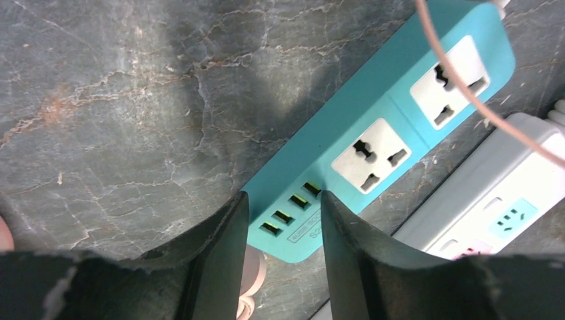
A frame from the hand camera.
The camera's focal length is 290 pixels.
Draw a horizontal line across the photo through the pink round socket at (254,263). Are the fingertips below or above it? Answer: above
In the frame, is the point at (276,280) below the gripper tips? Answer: yes
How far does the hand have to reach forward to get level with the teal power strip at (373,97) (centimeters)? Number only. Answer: 2.6
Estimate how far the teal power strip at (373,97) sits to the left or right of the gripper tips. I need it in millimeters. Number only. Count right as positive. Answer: 42
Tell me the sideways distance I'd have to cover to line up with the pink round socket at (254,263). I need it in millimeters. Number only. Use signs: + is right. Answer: -18
